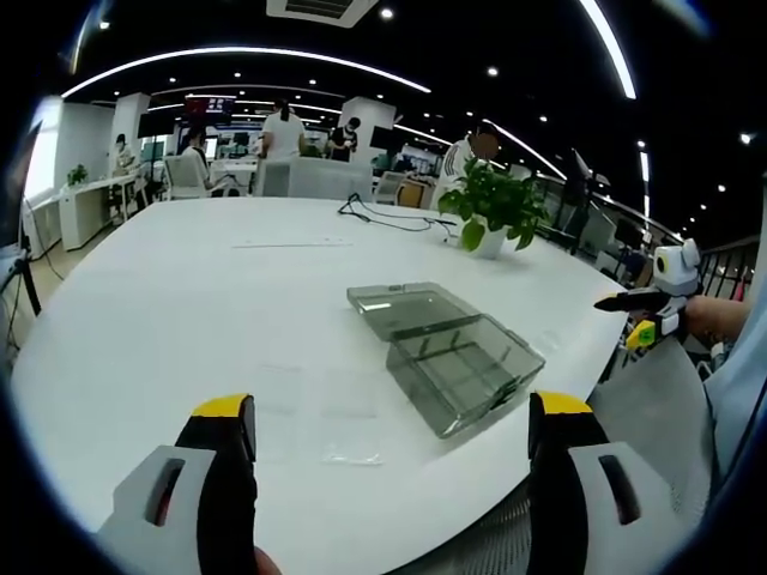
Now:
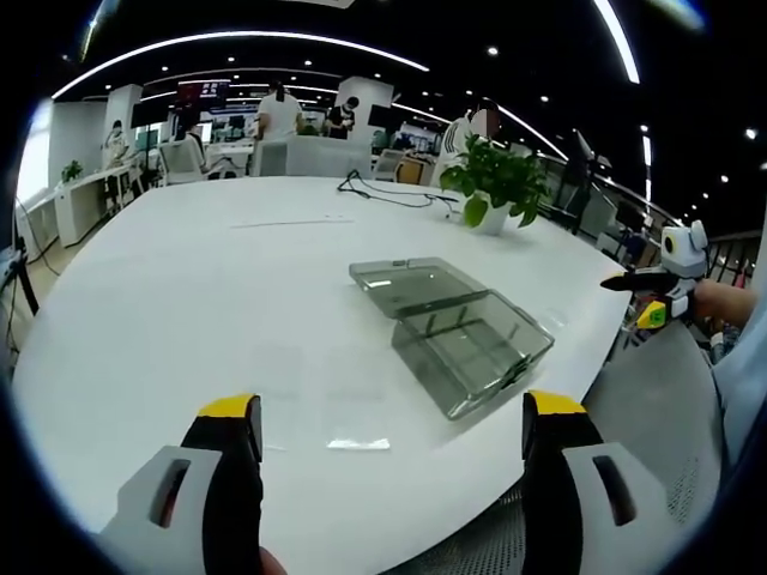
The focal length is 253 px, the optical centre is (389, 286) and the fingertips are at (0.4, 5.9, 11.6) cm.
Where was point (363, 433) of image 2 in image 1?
[357, 449]
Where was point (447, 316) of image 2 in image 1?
[440, 340]
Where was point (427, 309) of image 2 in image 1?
[422, 333]
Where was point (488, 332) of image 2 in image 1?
[480, 355]
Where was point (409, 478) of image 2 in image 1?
[400, 492]
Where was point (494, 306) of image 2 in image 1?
[486, 329]
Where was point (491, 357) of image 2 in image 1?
[483, 379]
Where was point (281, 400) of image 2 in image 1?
[277, 415]
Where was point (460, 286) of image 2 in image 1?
[454, 311]
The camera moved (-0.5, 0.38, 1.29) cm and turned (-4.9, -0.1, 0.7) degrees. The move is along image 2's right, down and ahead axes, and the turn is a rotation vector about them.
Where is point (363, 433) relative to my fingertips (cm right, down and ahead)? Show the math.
Match in image 1: (357, 449)
Lens distortion: too large to triangulate
Estimated depth ≈ 17.4 cm
Right of the camera ≈ -2.1 cm
Down from the camera ≈ 11.6 cm
Offset = (right, down, depth) - fingertips = (-2.1, 11.6, 17.4) - (0.4, 5.9, 11.6) = (-2.5, 5.7, 5.8) cm
Between the fingers? no
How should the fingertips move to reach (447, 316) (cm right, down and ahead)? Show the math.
Match in image 1: (440, 340)
Lens distortion: small
Corrected for the turn = (440, 340) rotated by (4.9, 0.1, -0.7) degrees = (440, 317)
Shift in x = 440 - 447 = -7 px, too small to triangulate
Estimated depth ≈ 29.7 cm
Right of the camera ≈ 7.0 cm
Down from the camera ≈ 3.7 cm
Offset = (right, down, depth) - fingertips = (7.0, 3.7, 29.7) - (0.4, 5.9, 11.6) = (6.6, -2.2, 18.1) cm
Between the fingers? no
